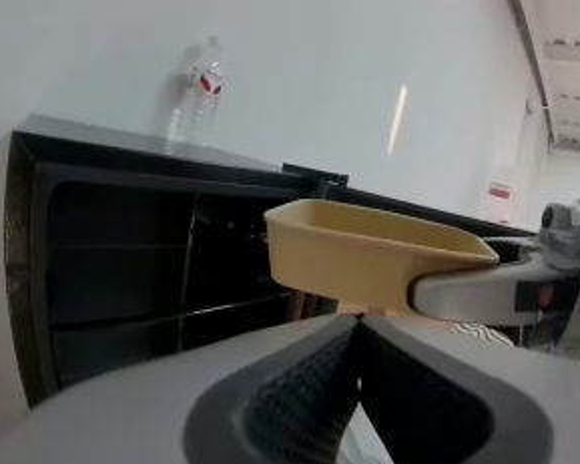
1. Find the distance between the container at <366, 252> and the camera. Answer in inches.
7 inches
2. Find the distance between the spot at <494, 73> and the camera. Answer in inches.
69 inches
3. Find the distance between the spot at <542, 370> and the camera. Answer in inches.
2 inches
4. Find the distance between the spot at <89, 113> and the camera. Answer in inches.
20 inches
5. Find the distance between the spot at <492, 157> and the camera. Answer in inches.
88 inches
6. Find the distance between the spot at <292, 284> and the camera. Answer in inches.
8 inches
